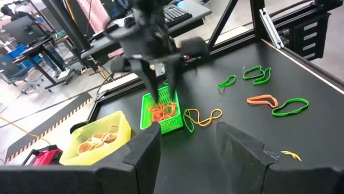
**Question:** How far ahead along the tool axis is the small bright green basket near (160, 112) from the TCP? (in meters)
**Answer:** Around 0.389m forward.

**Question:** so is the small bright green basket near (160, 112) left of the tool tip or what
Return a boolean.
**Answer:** true

